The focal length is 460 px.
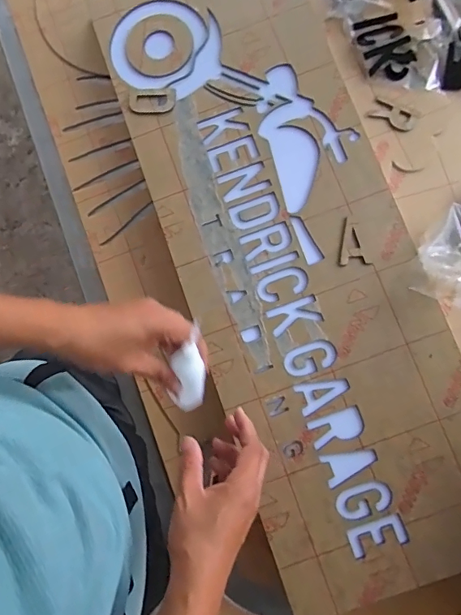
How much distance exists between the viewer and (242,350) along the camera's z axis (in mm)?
595

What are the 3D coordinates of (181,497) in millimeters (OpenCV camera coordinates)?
(-46, 177, 425)

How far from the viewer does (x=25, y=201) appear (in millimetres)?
1496

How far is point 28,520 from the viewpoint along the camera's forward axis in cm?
28.9

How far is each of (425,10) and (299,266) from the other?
1.433 ft

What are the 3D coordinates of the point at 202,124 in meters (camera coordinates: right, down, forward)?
(-0.039, -0.257, 0.641)

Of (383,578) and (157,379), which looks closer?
(157,379)

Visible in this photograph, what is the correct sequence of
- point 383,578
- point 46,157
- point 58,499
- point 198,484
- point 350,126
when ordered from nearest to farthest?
1. point 58,499
2. point 198,484
3. point 383,578
4. point 350,126
5. point 46,157

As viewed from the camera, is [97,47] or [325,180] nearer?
[325,180]

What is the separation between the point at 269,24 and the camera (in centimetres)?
65.6

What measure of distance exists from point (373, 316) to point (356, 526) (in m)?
0.258

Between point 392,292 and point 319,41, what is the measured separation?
36.9cm

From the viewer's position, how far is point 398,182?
64.9 centimetres

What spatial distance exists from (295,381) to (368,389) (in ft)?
0.296

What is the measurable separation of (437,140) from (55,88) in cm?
58.5

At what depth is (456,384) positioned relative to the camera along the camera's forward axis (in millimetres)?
564

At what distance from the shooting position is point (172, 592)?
37.8cm

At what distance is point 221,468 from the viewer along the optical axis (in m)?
0.492

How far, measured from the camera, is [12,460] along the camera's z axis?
0.311m

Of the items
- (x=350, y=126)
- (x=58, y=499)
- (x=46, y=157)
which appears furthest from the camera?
(x=46, y=157)

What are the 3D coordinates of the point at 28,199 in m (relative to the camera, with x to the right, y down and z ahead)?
(-0.661, -0.353, 1.494)

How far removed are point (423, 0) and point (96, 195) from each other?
55.8 cm

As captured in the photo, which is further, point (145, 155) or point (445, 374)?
point (145, 155)
